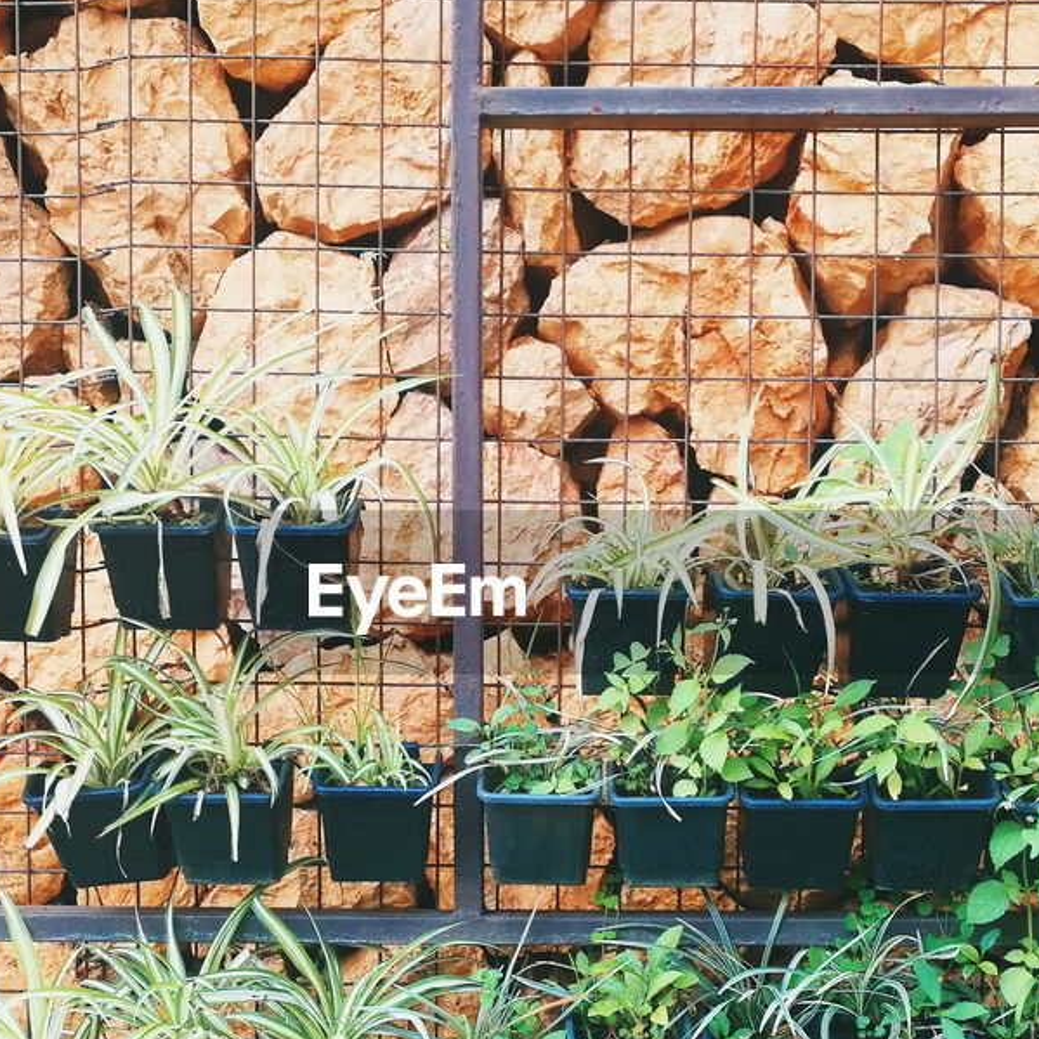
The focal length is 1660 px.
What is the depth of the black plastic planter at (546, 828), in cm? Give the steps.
Endpoints: (480, 796), (598, 796)
Real size ≈ 15.2 cm
Size in pixels = 598 - 480 = 118 px
Depth = focal length · real size / size in pixels = 1660 · 15.2 / 118 = 213.8 cm
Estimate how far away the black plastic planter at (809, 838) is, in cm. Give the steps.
Endpoints: (739, 835), (856, 835)
Real size ≈ 15.1 cm
Size in pixels = 856 - 739 = 117 px
Depth = focal length · real size / size in pixels = 1660 · 15.1 / 117 = 214.2 cm
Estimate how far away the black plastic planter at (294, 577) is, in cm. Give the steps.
Endpoints: (231, 517), (358, 517)
Real size ≈ 16.0 cm
Size in pixels = 358 - 231 = 127 px
Depth = focal length · real size / size in pixels = 1660 · 16.0 / 127 = 209.1 cm
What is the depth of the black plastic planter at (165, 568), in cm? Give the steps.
Endpoints: (93, 529), (220, 529)
Real size ≈ 15.8 cm
Size in pixels = 220 - 93 = 127 px
Depth = focal length · real size / size in pixels = 1660 · 15.8 / 127 = 206.5 cm
